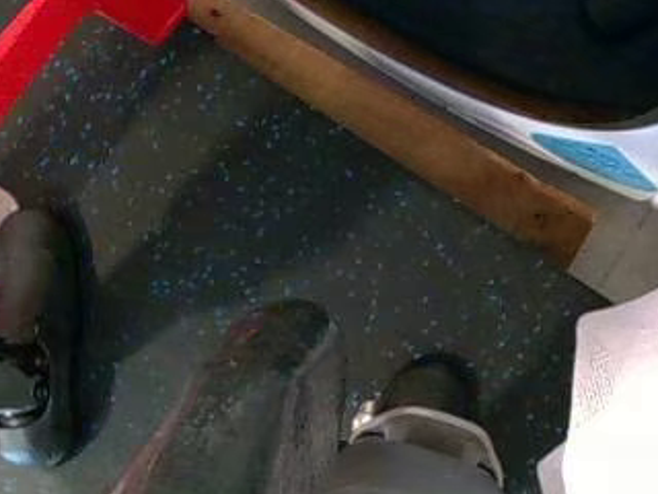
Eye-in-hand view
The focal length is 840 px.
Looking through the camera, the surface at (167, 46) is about 0.663 m away.
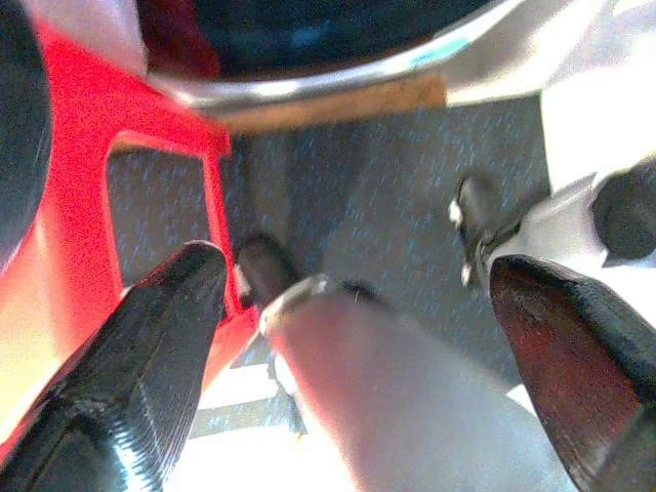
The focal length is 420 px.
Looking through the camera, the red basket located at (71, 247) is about 0.208 m away.
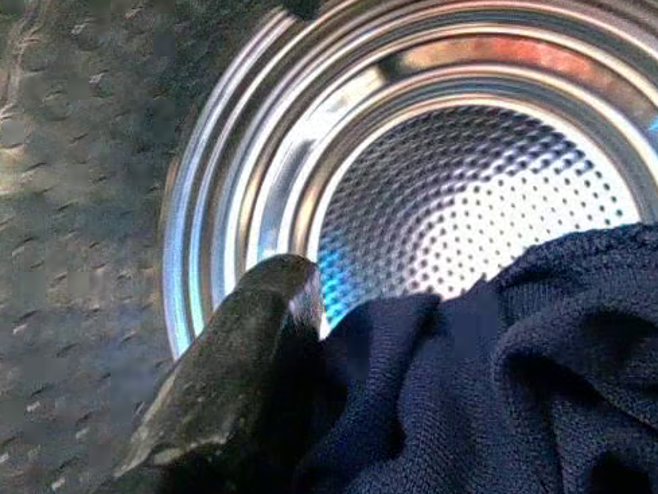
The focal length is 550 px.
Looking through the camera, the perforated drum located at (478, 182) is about 0.500 m away.
